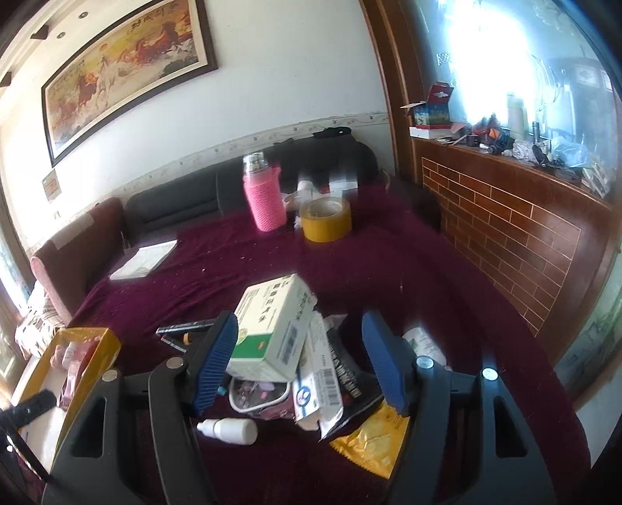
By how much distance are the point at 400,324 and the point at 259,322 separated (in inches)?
6.73

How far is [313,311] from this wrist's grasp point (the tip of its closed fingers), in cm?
12.3

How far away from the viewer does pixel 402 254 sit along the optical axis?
1.245ft

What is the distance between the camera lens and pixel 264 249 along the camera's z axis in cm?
50.2

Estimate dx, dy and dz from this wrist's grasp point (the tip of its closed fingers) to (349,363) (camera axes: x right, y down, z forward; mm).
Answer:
(42, 58, 61)

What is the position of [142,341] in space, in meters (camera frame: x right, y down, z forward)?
(-0.265, 0.144, 0.320)

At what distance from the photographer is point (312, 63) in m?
1.30

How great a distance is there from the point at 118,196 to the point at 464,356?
7.569 feet

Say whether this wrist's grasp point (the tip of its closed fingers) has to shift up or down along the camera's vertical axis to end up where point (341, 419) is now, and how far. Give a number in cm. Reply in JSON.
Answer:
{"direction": "down", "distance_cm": 9.5}

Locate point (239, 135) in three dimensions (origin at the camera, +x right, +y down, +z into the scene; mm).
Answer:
(-438, -867, 1535)

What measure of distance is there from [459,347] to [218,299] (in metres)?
0.36

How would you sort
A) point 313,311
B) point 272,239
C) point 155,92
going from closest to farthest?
point 313,311
point 272,239
point 155,92

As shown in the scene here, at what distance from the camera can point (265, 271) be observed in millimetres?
430

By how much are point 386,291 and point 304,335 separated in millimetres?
162

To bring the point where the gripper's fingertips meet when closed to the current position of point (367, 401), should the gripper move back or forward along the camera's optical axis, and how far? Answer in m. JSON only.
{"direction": "forward", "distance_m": 0.042}

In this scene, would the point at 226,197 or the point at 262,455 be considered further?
the point at 226,197

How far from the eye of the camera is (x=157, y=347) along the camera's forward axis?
12.05 inches

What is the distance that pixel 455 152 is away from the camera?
810mm

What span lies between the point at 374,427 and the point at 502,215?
0.87 metres

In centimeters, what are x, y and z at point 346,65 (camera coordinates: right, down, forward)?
(33.9, -139.6, 132.4)

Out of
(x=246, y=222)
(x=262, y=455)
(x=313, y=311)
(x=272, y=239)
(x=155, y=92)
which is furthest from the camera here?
(x=155, y=92)

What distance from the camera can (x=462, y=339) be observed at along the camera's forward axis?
0.709ft

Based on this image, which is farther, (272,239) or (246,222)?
(246,222)

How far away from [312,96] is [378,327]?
179.0 centimetres

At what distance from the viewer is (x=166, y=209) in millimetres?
1463

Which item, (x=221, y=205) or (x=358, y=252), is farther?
(x=221, y=205)

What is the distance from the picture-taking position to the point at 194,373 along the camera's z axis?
0.07 meters
